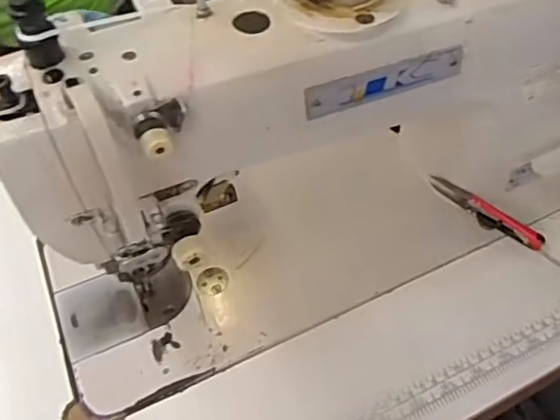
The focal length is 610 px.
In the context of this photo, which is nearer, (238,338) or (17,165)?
(17,165)

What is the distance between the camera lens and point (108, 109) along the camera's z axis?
31.6 cm

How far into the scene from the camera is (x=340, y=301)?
489mm

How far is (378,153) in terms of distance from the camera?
563 millimetres

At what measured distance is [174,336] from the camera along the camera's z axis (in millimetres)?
476

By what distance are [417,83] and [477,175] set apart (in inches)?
6.58

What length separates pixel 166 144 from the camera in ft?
1.017

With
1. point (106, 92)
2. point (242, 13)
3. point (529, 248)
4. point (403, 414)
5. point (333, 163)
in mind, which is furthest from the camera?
point (333, 163)

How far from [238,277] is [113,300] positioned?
98mm

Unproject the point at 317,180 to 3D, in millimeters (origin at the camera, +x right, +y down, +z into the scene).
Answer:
(34, -27, 553)

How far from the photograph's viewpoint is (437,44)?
0.361m

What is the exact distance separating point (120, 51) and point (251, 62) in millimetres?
71

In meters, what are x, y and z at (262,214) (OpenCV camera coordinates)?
(-0.014, 0.003, 0.535)

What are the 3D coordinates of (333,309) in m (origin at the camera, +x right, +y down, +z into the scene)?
(0.043, 0.078, 0.485)

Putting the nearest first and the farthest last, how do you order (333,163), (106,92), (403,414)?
(106,92) < (403,414) < (333,163)

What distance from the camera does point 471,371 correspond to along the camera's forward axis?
44.2 centimetres

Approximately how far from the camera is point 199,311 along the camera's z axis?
1.599ft

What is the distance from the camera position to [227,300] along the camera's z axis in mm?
491

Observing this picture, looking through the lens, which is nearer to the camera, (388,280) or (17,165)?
(17,165)

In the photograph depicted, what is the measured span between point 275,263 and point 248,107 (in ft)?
0.635

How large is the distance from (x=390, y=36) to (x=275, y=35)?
67 mm

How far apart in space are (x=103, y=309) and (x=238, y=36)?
0.257 meters

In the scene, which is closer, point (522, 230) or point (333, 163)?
point (522, 230)
